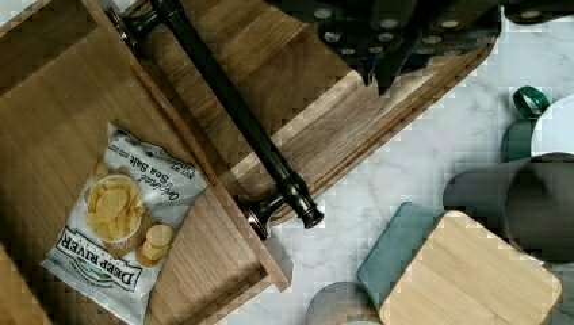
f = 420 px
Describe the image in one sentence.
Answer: A gripper hovers over a wooden surface beside an open wooden drawer holding a bag of chips, with containers and a green mug on a pale marbled counter to the right.
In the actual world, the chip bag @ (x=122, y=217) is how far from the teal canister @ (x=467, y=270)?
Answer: Approximately 13.0 in.
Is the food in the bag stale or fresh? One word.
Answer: Unknown
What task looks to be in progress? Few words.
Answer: Probably opening or closing a drawer
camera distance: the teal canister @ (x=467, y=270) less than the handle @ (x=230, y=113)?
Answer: Yes.
